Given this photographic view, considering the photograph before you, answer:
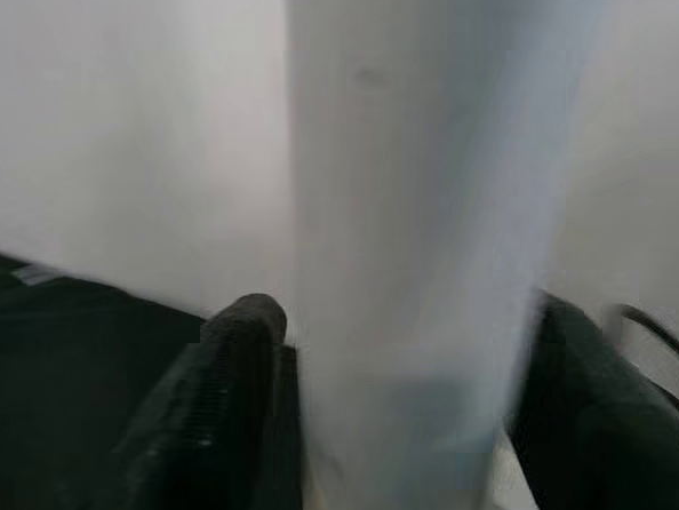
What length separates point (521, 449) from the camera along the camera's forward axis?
7.3 centimetres

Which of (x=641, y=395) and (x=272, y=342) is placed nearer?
(x=641, y=395)

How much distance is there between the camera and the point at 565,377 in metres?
0.067

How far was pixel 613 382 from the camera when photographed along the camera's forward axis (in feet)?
0.207

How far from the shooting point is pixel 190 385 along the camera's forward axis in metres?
0.066

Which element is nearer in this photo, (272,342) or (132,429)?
(132,429)

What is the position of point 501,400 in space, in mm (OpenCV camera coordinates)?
(25, 23, 72)

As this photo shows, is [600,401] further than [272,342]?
No

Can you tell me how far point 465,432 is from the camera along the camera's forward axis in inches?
2.84

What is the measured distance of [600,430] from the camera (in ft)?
0.200

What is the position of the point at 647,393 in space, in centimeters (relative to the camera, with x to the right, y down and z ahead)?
(4.2, 1.9, 6.2)

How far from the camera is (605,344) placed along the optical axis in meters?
0.069

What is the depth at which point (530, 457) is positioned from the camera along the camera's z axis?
73 millimetres

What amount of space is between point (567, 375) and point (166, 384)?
5.8 centimetres

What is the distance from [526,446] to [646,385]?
0.020 meters

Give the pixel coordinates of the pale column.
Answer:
[425, 252]

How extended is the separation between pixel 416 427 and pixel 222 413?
3.2 cm
